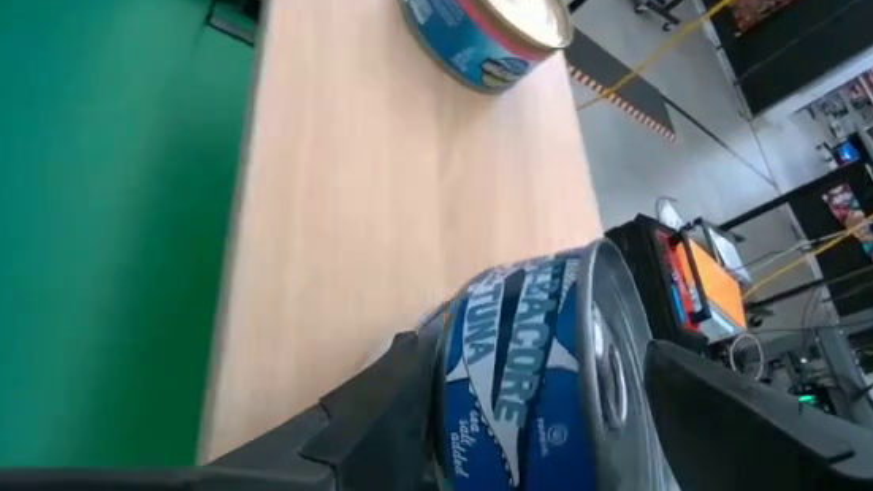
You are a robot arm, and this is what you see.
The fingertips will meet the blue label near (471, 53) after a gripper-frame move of 1.0 in left, 2.7 in up and 7.0 in forward.
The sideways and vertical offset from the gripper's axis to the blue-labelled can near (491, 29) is 0.6 in left and 3.1 in up.
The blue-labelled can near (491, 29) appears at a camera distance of 9.5 in.
